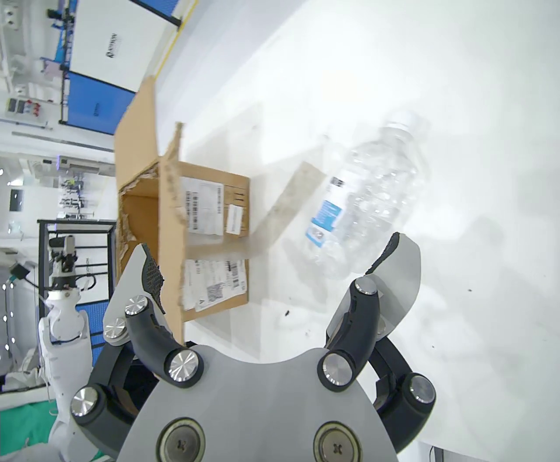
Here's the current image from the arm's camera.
How distant is the spot at pixel (175, 239) from the spot at pixel (218, 138)? In cm, please.

34.9 centimeters

Find the distance between the spot at pixel (218, 138) and the camera. In cm, please.

48.7 centimeters

The spot at pixel (327, 219): more than 55 centimeters from the lens or not? Write 1 for yes and 0 for no.

0

How far is the spot at pixel (433, 286) from me, looking through this camera? In cm, please.

19.7 centimeters

What's the z-distance of the spot at pixel (67, 110) from the camera? In cm, please.

344.8 centimeters

